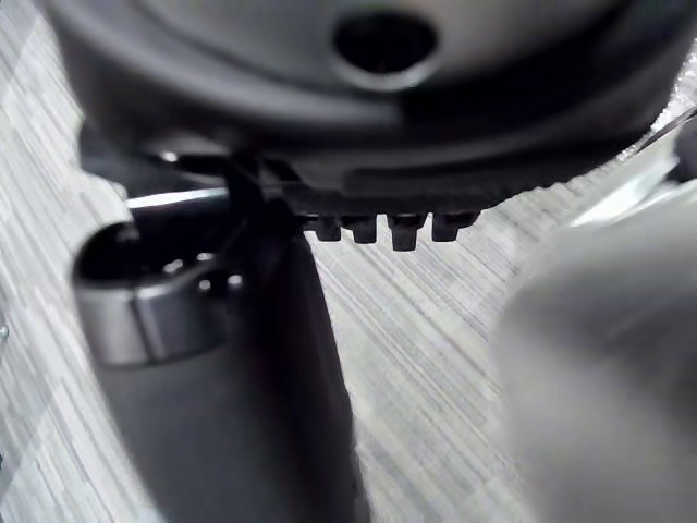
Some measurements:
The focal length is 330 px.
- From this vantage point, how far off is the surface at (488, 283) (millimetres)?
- 613 mm
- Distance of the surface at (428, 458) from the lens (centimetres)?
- 60 cm
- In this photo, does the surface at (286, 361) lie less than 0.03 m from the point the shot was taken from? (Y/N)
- N
